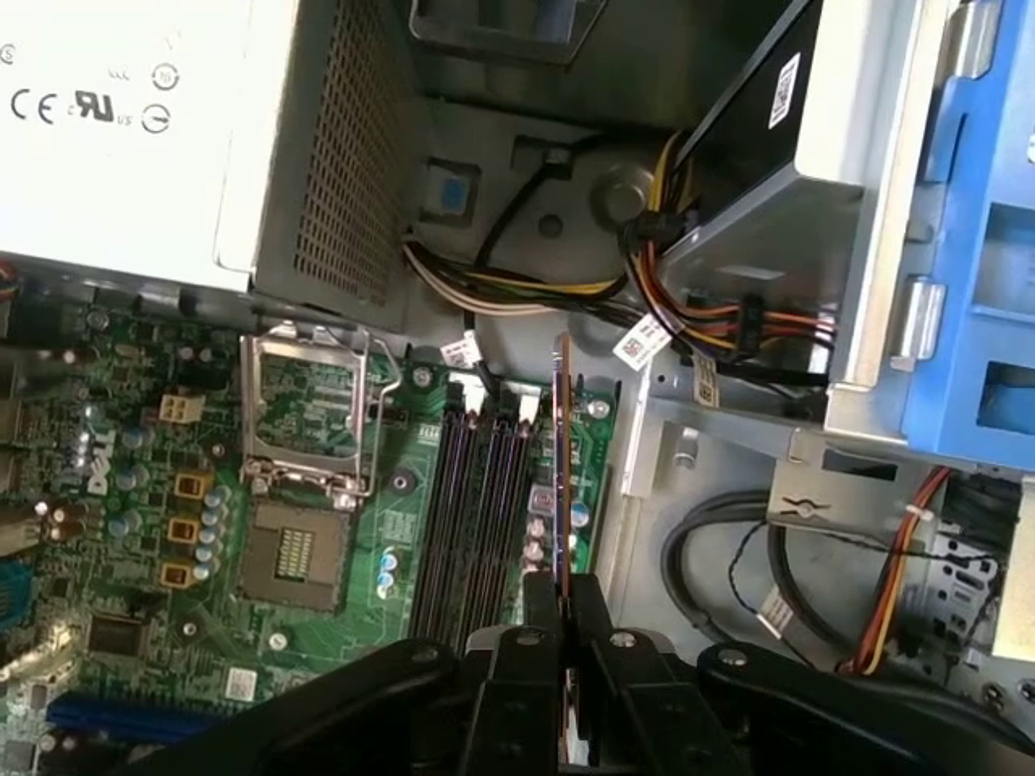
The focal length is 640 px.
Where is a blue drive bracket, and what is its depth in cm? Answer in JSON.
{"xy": [972, 395], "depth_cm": 10.4}
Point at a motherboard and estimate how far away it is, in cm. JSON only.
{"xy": [238, 510], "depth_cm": 25.7}
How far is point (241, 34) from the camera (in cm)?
11.2
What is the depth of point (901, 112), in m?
0.11
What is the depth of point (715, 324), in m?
0.23
